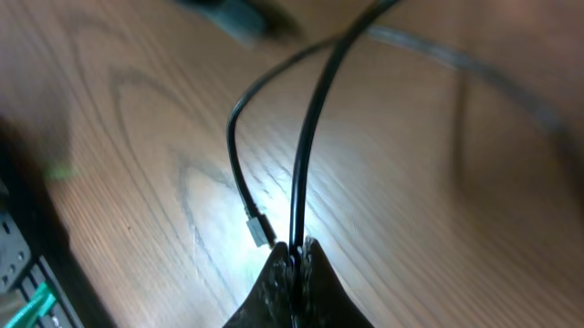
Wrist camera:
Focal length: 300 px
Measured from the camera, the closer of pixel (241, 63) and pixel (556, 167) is pixel (556, 167).
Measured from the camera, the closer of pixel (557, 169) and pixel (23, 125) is pixel (557, 169).
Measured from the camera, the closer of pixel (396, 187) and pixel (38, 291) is pixel (396, 187).
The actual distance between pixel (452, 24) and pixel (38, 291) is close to 16 inches.
